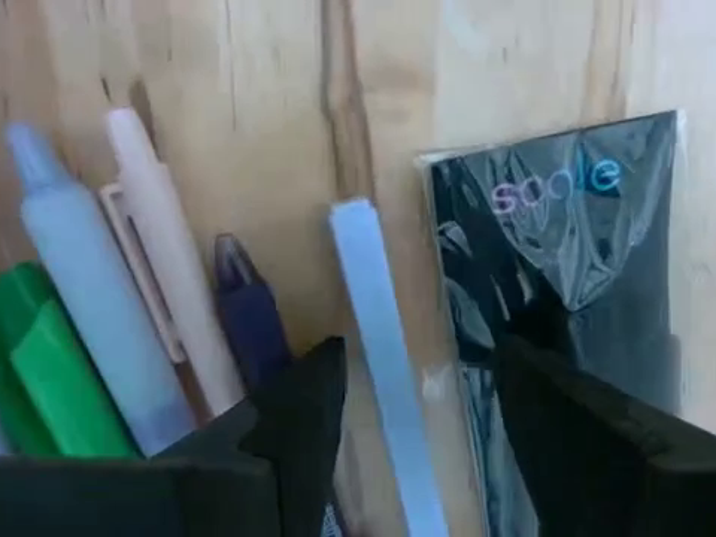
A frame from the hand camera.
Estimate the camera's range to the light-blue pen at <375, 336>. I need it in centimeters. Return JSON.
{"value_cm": 10.4}
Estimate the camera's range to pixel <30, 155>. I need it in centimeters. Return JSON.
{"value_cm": 9.0}
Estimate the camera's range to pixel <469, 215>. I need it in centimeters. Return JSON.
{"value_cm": 10.4}
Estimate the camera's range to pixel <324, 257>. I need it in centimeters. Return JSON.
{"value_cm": 10.3}
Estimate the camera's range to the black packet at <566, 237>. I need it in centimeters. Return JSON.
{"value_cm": 10.7}
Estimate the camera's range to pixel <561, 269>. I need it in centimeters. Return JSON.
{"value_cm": 10.8}
